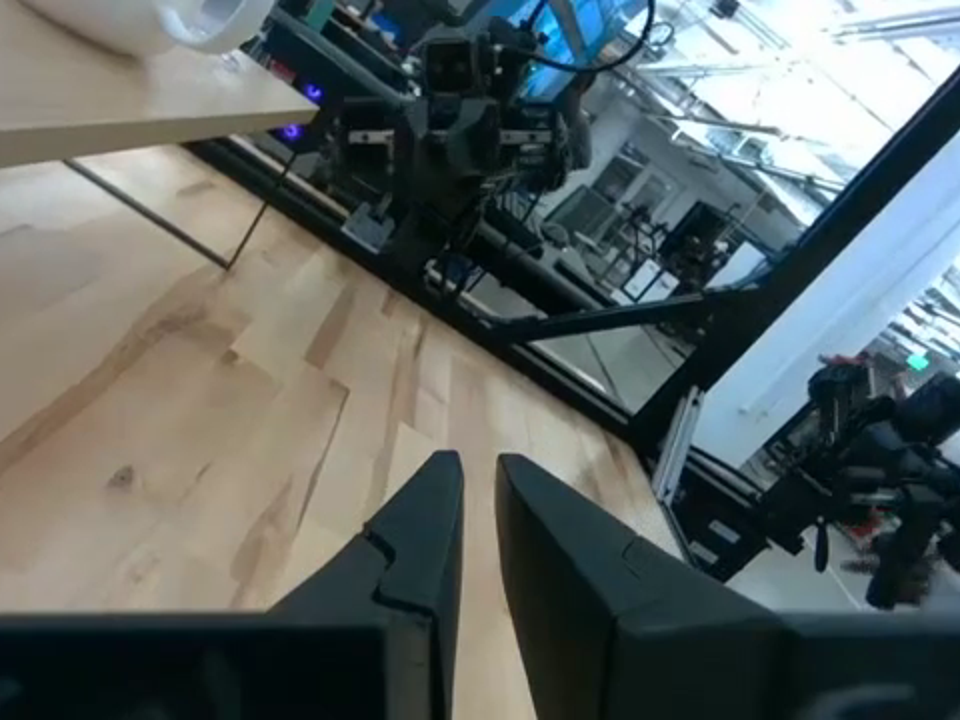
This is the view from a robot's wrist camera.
Give the vertical distance between the gripper's pointing direction and the white mug in the hand-mounted camera view. Answer in a sentence.
Viewed through the wrist-mounted camera, the white mug is displaced vertically from the gripper's boresight by 9.7 cm up.
Is the white mug to your left, gripper-wise? Answer yes or no.
Yes
If the end effector travels 12 cm straight along where it's pointed, does it stop short of the white mug? Answer yes or no.
Yes
